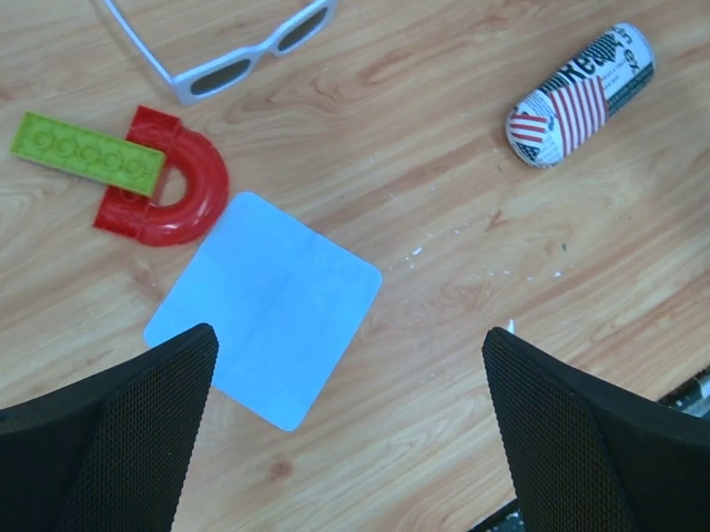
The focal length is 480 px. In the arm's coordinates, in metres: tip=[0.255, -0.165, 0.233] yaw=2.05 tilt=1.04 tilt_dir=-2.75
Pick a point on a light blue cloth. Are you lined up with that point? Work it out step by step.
Light blue cloth: pixel (273, 283)
Where the gripper would land if it went straight down: (303, 341)
Gap right in the image ≈ -0.024 m
Gap up in the image ≈ 0.044 m
Image right, in the arm's axes = (cos(yaw), sin(yaw)) = (cos(2.05), sin(2.05)) = (-0.461, 0.887)
Image up, in the arm's axes = (-sin(yaw), cos(yaw)) = (-0.887, -0.461)
Move = gap right × image right + gap up × image up = -0.024 × (-0.461, 0.887) + 0.044 × (-0.887, -0.461) = (-0.028, -0.042) m
New position = tip + move = (0.255, -0.165) + (-0.028, -0.042) = (0.227, -0.207) m
Length of the move = √((-0.028)² + (-0.042)²) = 0.050 m
Lined up (within 0.02 m)? 0.050 ≥ 0.02, so no
